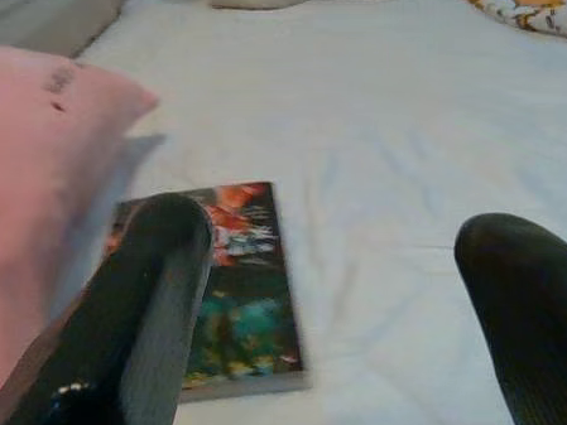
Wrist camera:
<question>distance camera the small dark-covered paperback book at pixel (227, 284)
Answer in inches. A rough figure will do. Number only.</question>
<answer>15</answer>
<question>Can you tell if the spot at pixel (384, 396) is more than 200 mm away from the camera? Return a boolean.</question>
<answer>true</answer>
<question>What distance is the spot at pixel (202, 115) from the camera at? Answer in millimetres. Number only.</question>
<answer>649</answer>
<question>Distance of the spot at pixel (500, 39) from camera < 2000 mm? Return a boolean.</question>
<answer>true</answer>
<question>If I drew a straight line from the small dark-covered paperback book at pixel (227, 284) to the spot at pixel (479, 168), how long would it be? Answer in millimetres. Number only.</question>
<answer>280</answer>
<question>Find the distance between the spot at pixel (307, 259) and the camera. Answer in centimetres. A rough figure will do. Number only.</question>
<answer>41</answer>
